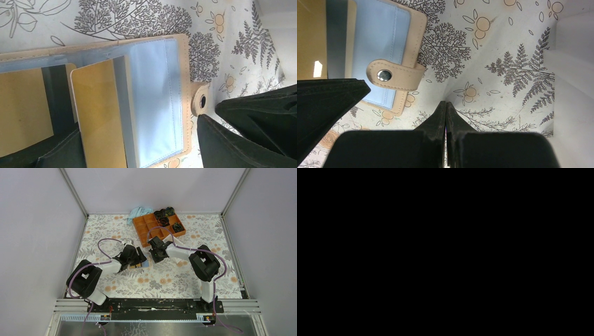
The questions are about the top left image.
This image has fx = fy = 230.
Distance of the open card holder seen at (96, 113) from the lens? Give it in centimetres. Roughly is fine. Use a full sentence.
Measured from the camera, the open card holder seen at (96, 113) is 13 cm away.
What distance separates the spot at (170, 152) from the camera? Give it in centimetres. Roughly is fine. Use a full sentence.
From where the picture was taken, the spot at (170, 152) is about 19 cm away.
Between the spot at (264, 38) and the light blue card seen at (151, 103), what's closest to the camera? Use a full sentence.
From the camera's viewpoint, the closer of the spot at (264, 38) and the light blue card seen at (151, 103) is the light blue card seen at (151, 103).
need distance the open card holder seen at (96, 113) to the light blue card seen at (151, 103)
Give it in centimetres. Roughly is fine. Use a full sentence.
The 3D distance between the open card holder seen at (96, 113) and the light blue card seen at (151, 103) comes to 5 cm.
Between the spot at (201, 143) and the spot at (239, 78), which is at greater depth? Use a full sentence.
Seen from the camera, of the spot at (201, 143) and the spot at (239, 78) the further one is the spot at (239, 78).
